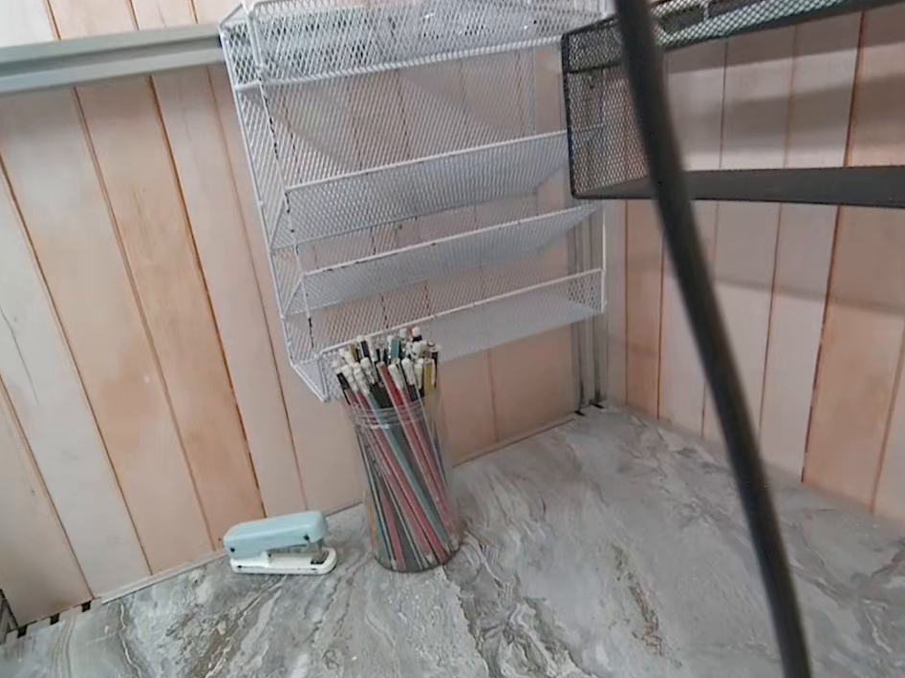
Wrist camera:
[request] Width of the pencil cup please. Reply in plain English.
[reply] The physical width of the pencil cup comes out to 2.7 inches.
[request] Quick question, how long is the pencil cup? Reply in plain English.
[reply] Judging from the image, the pencil cup is about 5.9 inches long.
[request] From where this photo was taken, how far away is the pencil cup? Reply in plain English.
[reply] In this image, the depth of the pencil cup is roughly 22.0 inches.
